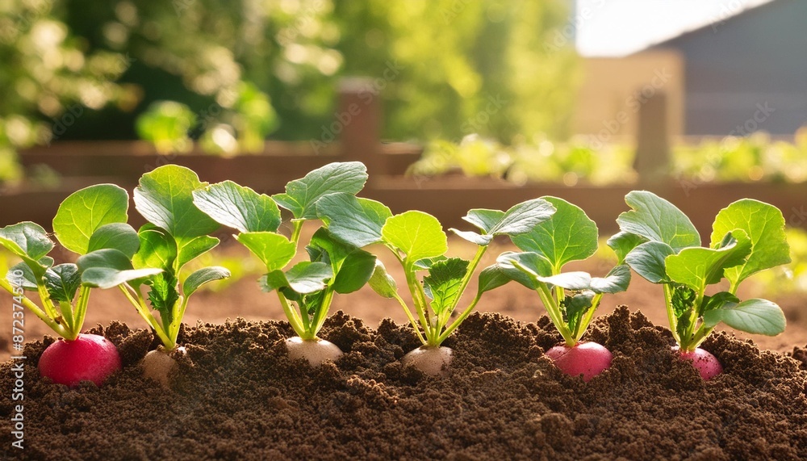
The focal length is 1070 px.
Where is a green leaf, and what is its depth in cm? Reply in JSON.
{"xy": [506, 220], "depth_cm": 41.4}
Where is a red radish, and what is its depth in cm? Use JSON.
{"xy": [80, 360], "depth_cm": 42.5}
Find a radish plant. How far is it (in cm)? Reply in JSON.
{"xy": [428, 258], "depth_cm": 42.9}
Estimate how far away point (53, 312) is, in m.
0.434
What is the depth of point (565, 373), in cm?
41.9
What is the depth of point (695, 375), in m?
0.420
